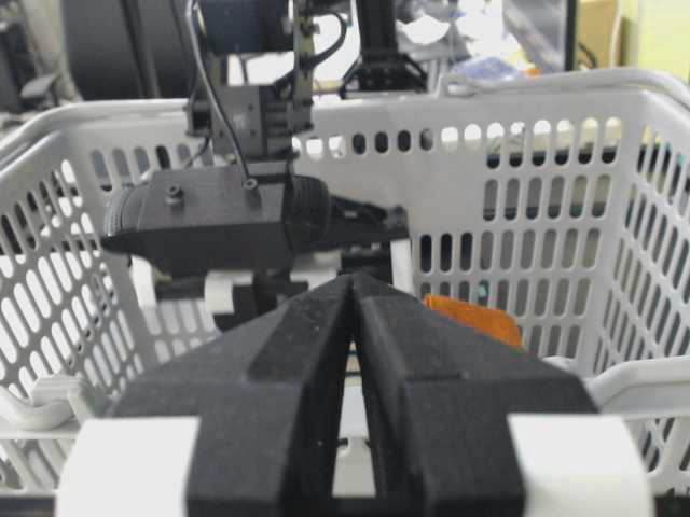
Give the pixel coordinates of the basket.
(518,162)
